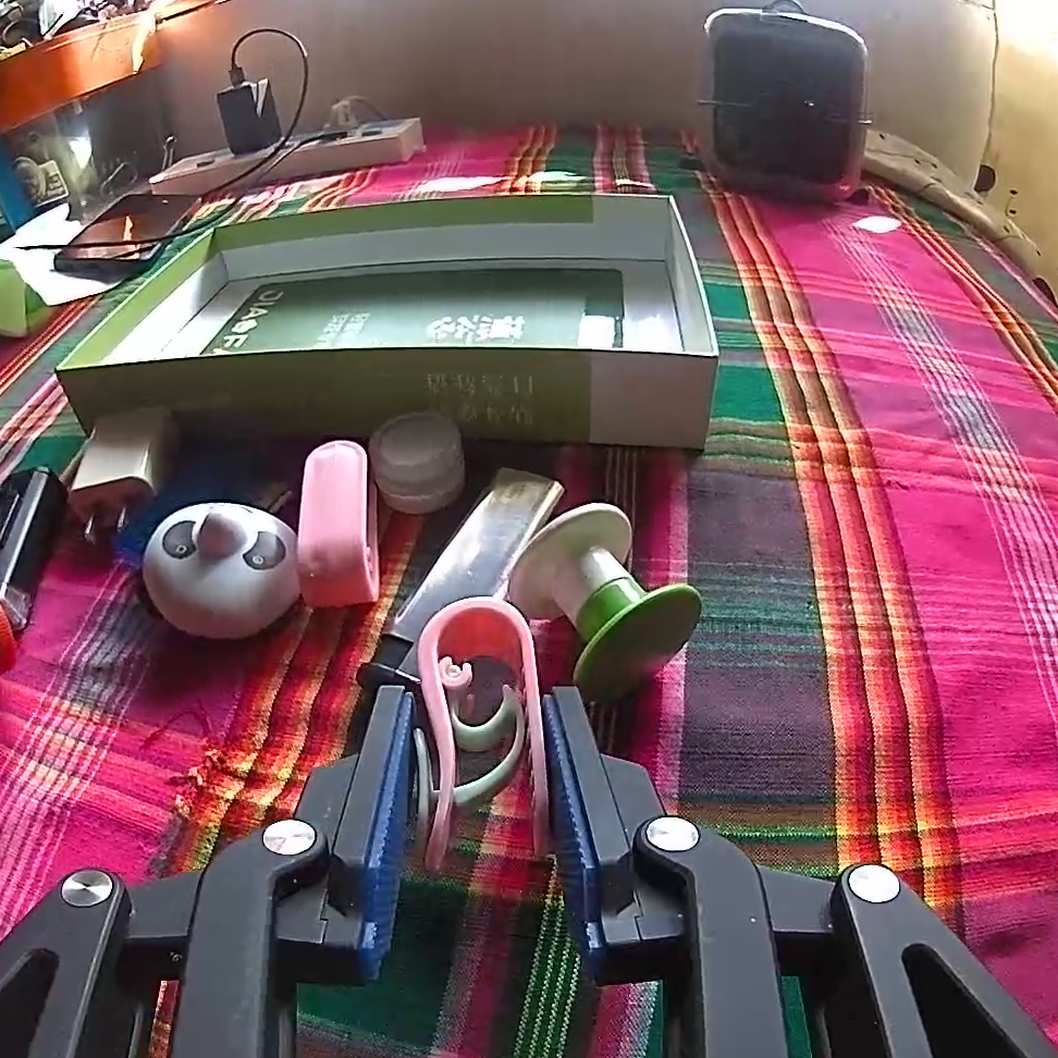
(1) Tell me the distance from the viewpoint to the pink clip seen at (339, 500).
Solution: About 17.2 centimetres.
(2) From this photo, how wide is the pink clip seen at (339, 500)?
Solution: Around 2.0 centimetres, I'd say.
